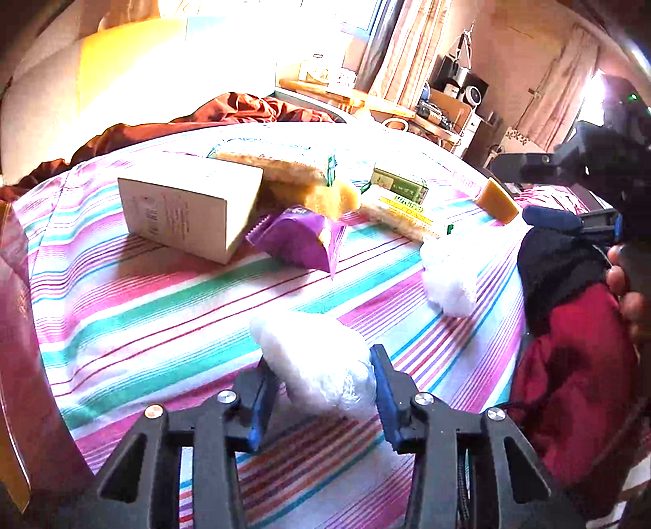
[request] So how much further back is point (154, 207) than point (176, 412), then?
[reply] 66 millimeters
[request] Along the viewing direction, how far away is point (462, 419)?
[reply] 65 millimeters
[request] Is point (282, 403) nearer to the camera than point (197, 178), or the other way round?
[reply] Point (282, 403)
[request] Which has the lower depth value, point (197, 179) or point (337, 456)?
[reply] Point (337, 456)
